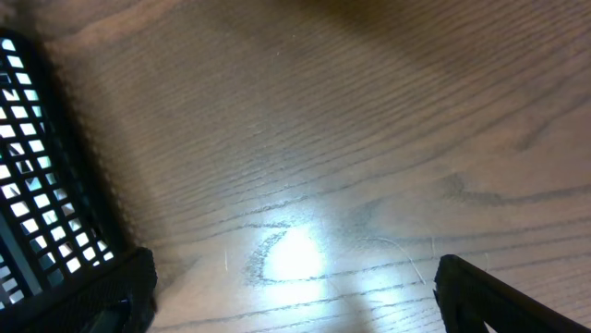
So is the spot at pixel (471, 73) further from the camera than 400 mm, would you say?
no
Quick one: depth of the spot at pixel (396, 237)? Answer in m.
0.230 m
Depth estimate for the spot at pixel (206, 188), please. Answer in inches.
9.5 in
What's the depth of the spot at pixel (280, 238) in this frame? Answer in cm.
24.3 cm
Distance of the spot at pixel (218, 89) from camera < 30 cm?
yes
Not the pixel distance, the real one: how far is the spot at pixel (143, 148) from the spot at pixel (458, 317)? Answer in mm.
236 mm
